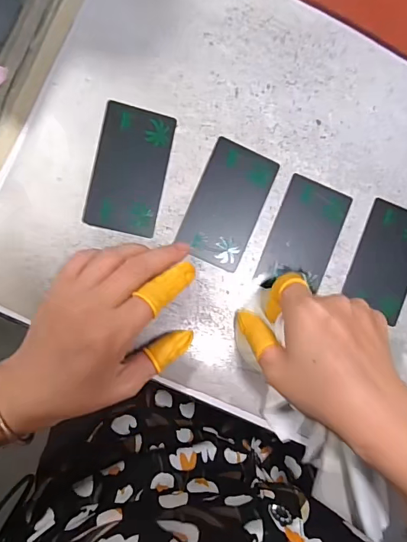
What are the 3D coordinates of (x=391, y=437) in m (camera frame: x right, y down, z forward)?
(0.104, 0.094, 0.227)

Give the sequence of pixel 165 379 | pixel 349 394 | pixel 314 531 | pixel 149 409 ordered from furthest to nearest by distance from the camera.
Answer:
pixel 149 409, pixel 165 379, pixel 349 394, pixel 314 531

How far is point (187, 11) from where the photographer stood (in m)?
0.322

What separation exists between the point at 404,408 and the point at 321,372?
0.054m

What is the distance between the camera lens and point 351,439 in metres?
0.230

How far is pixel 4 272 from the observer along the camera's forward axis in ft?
0.941

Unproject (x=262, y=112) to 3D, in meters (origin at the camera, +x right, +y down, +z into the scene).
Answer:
(0.042, -0.112, 0.320)

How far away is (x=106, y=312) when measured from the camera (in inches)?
9.54

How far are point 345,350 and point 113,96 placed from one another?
0.749 ft

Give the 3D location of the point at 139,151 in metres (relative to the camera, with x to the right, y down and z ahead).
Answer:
(-0.045, -0.082, 0.308)

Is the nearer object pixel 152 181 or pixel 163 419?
pixel 152 181

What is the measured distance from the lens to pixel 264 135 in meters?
0.319

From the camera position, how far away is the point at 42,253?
0.291 metres

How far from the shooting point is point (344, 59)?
331 mm

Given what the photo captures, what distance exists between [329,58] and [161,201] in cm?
16.4

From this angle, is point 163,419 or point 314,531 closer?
point 314,531

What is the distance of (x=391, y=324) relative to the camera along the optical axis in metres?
0.319

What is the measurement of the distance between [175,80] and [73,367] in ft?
0.691

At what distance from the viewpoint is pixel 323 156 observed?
12.72 inches

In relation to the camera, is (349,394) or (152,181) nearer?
(349,394)

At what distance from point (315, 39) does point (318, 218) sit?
129 mm

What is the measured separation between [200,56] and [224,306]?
179 millimetres

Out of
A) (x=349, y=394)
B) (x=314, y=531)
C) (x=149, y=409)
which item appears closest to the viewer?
(x=314, y=531)
